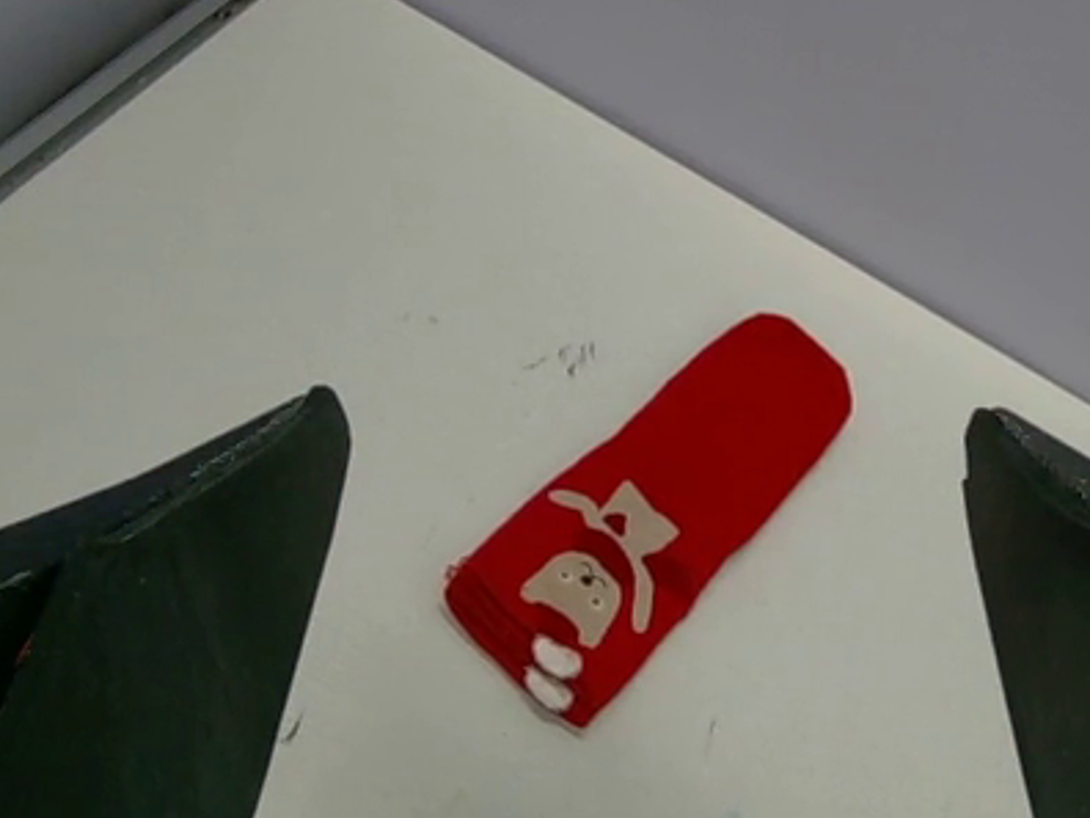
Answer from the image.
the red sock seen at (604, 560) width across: 77 millimetres.
